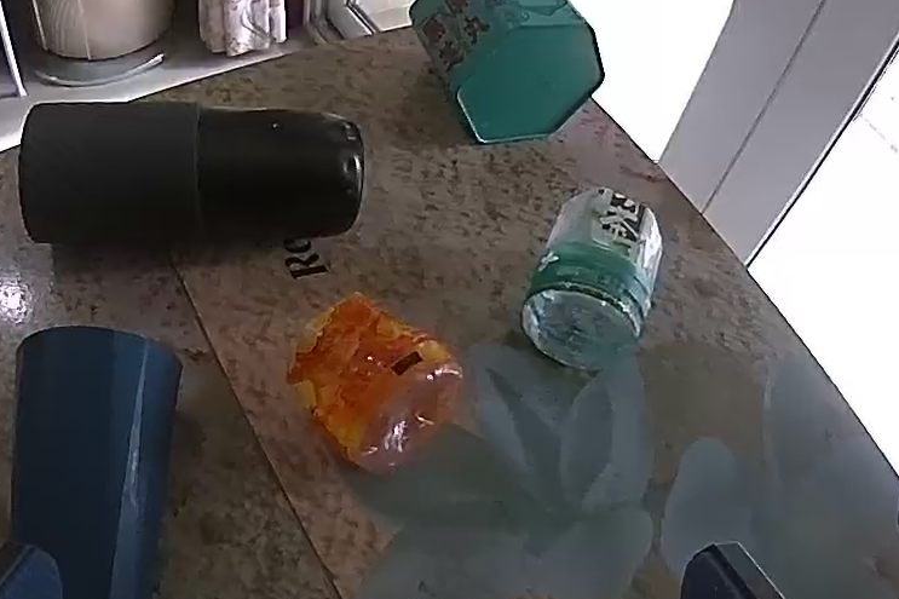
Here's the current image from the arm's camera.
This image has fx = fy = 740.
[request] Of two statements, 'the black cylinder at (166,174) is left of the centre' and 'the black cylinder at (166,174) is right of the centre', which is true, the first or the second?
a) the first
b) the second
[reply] a
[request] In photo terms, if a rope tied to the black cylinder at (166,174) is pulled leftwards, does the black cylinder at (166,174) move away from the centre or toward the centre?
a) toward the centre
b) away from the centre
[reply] b
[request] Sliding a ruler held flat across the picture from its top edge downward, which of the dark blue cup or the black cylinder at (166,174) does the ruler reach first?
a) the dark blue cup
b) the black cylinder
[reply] b
